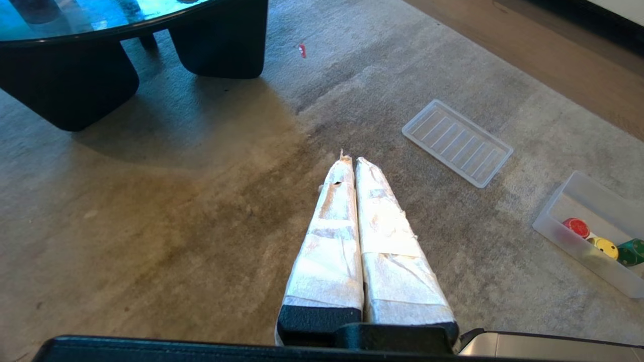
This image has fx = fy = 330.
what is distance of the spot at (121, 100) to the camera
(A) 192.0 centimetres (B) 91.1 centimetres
B

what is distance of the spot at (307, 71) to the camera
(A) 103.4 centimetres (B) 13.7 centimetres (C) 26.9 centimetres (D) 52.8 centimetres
A

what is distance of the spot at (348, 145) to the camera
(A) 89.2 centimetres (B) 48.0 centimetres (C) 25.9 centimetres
A

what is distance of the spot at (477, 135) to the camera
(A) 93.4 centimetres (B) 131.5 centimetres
A

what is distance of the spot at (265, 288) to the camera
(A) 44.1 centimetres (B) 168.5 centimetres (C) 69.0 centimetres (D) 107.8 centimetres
C

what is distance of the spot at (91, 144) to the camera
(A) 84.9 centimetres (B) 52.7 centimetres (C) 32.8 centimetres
A

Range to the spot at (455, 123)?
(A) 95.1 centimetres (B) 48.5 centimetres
A

